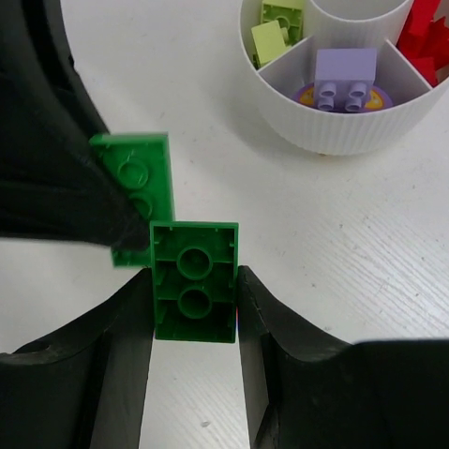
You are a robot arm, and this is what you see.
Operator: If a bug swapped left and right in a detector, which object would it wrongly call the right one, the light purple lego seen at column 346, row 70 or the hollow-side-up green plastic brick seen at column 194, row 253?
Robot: The hollow-side-up green plastic brick
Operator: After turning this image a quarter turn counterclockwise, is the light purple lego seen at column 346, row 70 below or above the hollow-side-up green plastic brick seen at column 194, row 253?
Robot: Above
